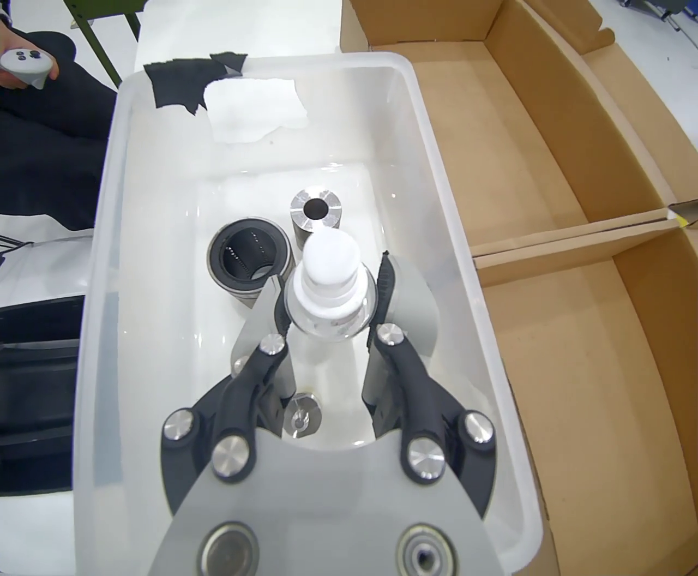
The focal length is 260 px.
Which one is more in the foreground, the spot at pixel x=323, y=502 or the spot at pixel x=232, y=155?
A: the spot at pixel x=323, y=502
B: the spot at pixel x=232, y=155
A: the spot at pixel x=323, y=502
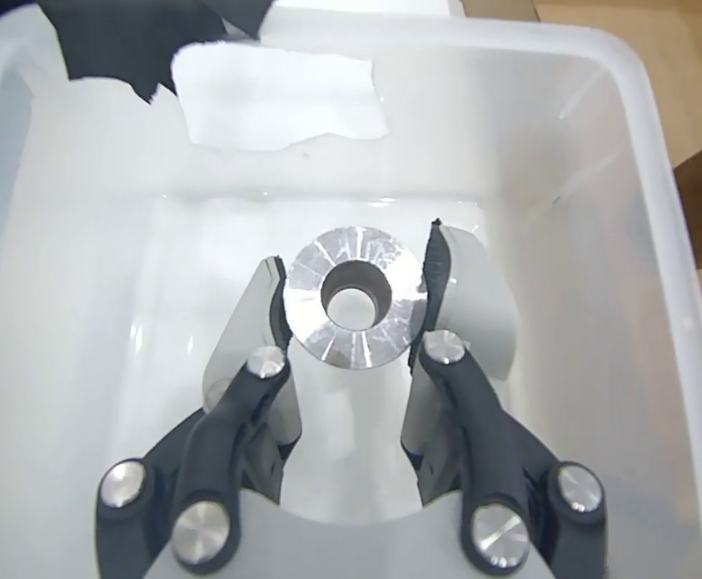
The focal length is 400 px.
Which one is more in the foreground, the spot at pixel x=538, y=302 or the spot at pixel x=373, y=180?
A: the spot at pixel x=538, y=302
B: the spot at pixel x=373, y=180
A: the spot at pixel x=538, y=302
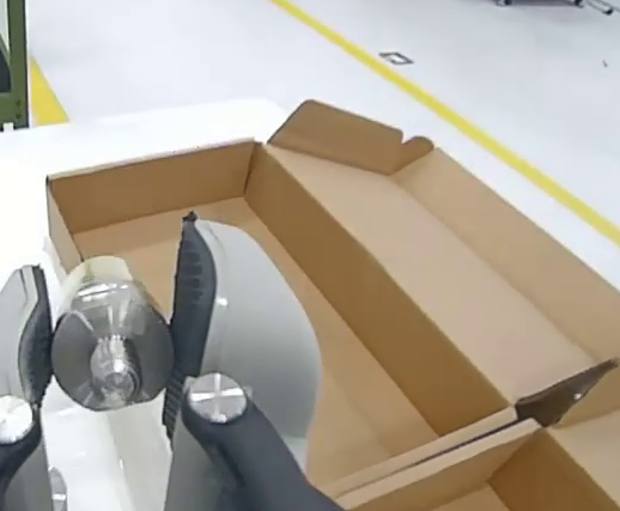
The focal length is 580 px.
Which one is more in the foreground, the spot at pixel x=460, y=423 or the spot at pixel x=187, y=68?
A: the spot at pixel x=187, y=68
B: the spot at pixel x=460, y=423
B: the spot at pixel x=460, y=423
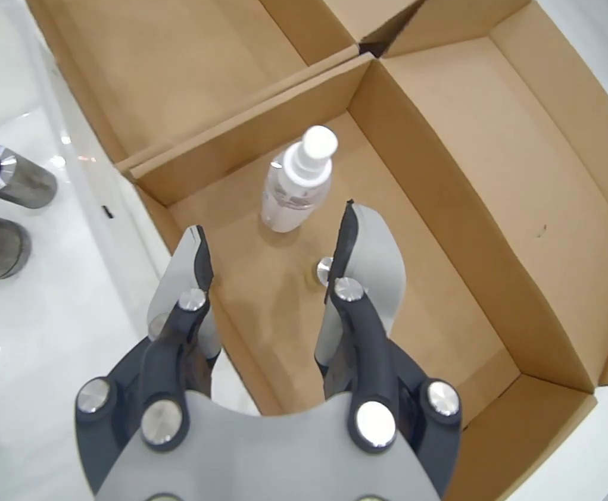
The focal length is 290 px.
Which one is more in the foreground, the spot at pixel x=187, y=191 or the small white spray bottle at x=298, y=187?
A: the spot at pixel x=187, y=191
B: the small white spray bottle at x=298, y=187
B: the small white spray bottle at x=298, y=187
